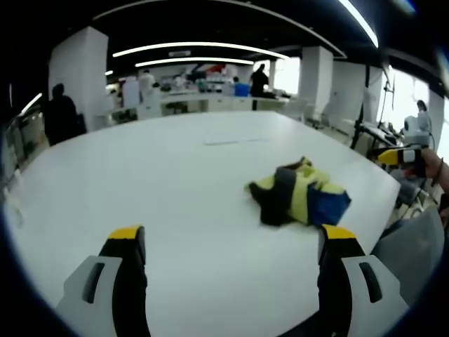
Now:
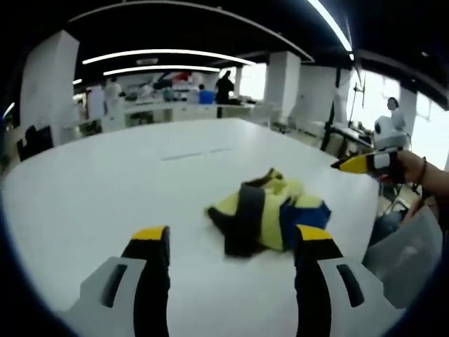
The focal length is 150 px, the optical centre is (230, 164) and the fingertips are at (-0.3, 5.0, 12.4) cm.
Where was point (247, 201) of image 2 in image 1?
[282, 181]
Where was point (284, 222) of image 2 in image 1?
[310, 201]
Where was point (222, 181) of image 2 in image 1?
[259, 165]
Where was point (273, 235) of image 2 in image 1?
[301, 210]
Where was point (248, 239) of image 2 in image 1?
[280, 210]
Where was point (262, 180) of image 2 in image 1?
[295, 165]
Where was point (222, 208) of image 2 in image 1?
[261, 183]
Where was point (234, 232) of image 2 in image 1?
[269, 205]
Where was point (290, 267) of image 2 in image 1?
[314, 241]
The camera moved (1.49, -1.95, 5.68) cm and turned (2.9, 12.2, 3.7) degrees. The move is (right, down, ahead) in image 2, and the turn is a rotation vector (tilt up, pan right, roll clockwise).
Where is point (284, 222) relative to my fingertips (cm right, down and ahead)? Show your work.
In image 1: (310, 201)
Lens distortion: too large to triangulate
Depth ≈ 21.2 cm
Right of the camera ≈ 8.6 cm
Down from the camera ≈ 9.2 cm
From the fingertips = (right, down, depth) - fingertips = (8.6, 9.2, 21.2) - (-0.3, 5.0, 12.4) = (8.9, 4.2, 8.8) cm
If I closed now, would that point be between the fingertips? no
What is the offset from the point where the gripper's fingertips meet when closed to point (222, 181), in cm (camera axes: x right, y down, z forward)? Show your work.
In image 1: (259, 165)
Lens distortion: small
Without the rotation = (259, 165) rotated by (-2.9, -12.2, -3.7) degrees = (227, 172)
Disparity in y = 172 - 181 = -9 px, too small to triangulate
Depth ≈ 38.7 cm
Right of the camera ≈ -1.9 cm
Down from the camera ≈ 4.3 cm
From the fingertips = (right, down, depth) - fingertips = (-1.9, 4.3, 38.7) - (-0.3, 5.0, 12.4) = (-1.6, -0.7, 26.3) cm
If I closed now, would that point be between the fingertips? no
